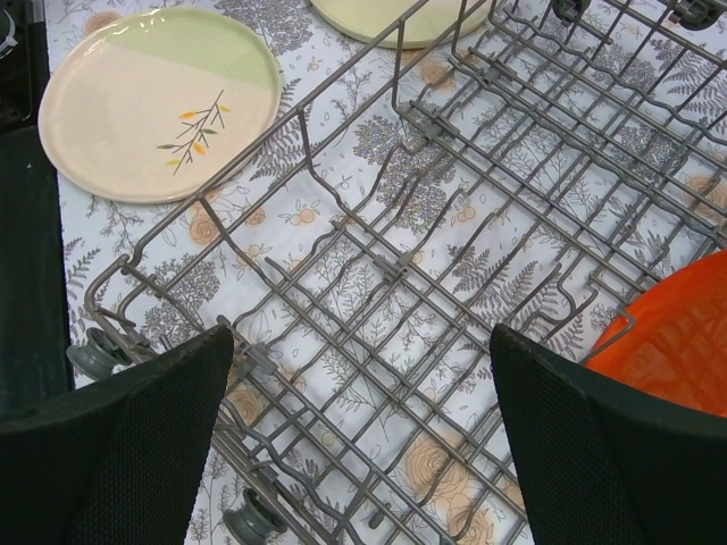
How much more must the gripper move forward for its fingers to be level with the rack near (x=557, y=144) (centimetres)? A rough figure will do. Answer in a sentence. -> Only counting the approach direction, the rack near (x=557, y=144) is forward of the fingertip plane by 25 cm.
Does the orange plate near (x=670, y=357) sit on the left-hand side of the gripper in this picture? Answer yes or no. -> No.
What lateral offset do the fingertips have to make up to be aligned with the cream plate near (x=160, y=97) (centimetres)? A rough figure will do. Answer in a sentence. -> The TCP must translate sideways to align with the cream plate near (x=160, y=97), by 18 cm to the left.
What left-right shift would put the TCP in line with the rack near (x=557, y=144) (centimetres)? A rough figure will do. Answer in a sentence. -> With respect to the gripper tips, the lateral displacement of the rack near (x=557, y=144) is 17 cm to the right.
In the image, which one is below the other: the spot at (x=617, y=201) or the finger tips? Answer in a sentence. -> In the image, the finger tips are below the spot at (x=617, y=201).
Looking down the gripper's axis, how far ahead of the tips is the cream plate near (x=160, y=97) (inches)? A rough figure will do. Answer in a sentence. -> Counting only the direction the gripper points, the cream plate near (x=160, y=97) is ahead of the jaw tips by 12 in.
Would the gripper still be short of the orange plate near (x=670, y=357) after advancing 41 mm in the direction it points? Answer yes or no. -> Yes.
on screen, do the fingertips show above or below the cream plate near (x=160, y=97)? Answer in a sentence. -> The fingertips appear below the cream plate near (x=160, y=97) in the photo.
